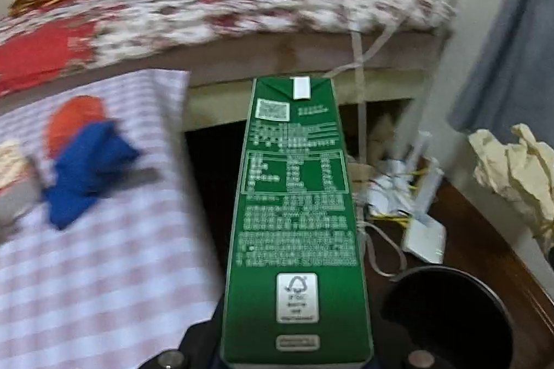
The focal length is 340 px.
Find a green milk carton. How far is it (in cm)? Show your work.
Position in the image: (296, 222)
Endpoints: (230, 232), (358, 232)
Size in the image = 358 − 230 = 128 px
Real size ≈ 3.7 cm
Distance = focal length × real size / size in the image = 340 × 3.7 / 128 = 9.8 cm
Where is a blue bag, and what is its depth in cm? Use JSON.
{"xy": [91, 172], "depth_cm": 23.9}
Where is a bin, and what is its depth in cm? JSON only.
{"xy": [457, 320], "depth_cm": 53.1}
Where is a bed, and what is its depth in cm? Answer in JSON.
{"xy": [195, 13], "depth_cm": 49.3}
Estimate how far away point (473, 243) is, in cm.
84.4
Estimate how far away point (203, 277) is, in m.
0.22
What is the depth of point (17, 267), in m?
0.21
